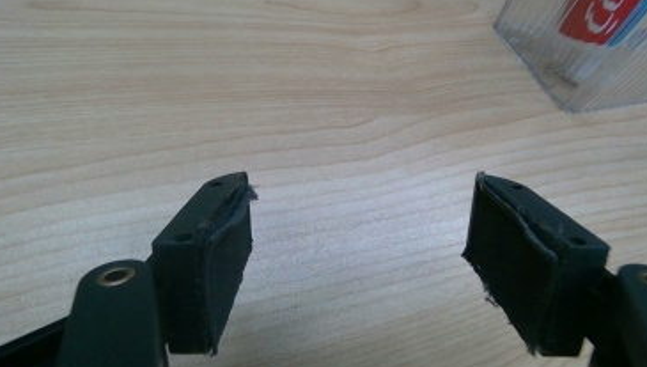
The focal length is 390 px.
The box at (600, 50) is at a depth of 0.185m.
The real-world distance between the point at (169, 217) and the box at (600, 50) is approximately 0.210m.
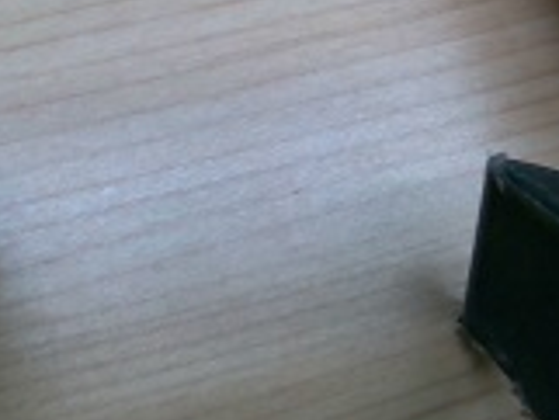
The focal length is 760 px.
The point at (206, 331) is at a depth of 0.104m.
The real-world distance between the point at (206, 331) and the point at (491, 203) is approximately 0.040m.
